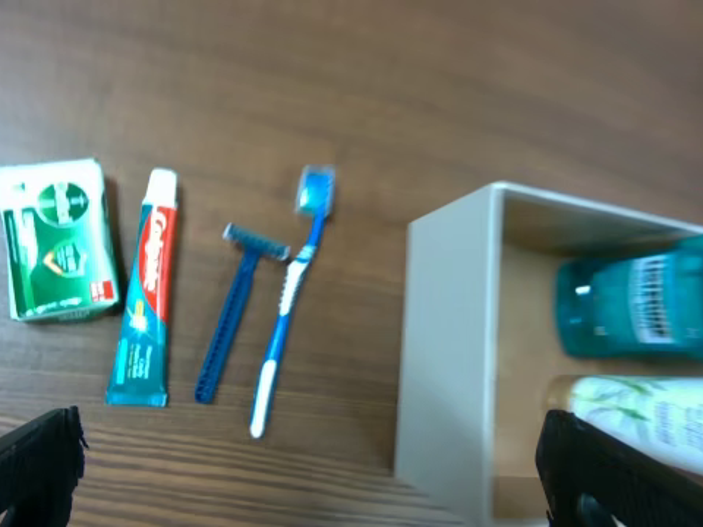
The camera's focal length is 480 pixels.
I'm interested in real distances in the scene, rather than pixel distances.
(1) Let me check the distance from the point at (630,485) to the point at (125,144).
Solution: About 0.318 m.
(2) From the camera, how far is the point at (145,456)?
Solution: About 0.277 m.
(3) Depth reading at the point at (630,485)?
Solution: About 0.072 m.
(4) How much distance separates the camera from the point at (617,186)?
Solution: About 0.453 m.
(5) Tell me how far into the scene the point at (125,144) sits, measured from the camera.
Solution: About 0.302 m.
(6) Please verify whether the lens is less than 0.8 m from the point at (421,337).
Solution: Yes.
